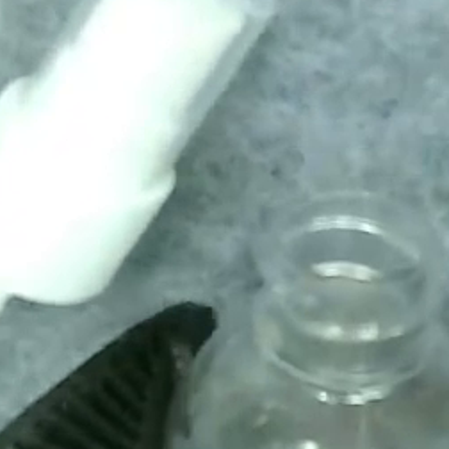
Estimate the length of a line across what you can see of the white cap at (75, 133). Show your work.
True size ~ 2.1 cm
Edges: (7, 88), (168, 195)
Size in pixels = sqrt((168 - 7)**2 + (195 - 88)**2) = 193 px
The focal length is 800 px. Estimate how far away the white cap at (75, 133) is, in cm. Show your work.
Distance from the camera = focal length * true size / size in pixels = 800 * 2.1 / 193 = 8.7 cm
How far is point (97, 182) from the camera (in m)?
0.089
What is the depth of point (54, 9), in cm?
9.6
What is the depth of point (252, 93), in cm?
10.0
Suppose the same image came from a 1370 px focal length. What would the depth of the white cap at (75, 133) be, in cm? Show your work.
Distance from the camera = focal length * true size / size in pixels = 1370 * 2.1 / 193 = 14.9 cm
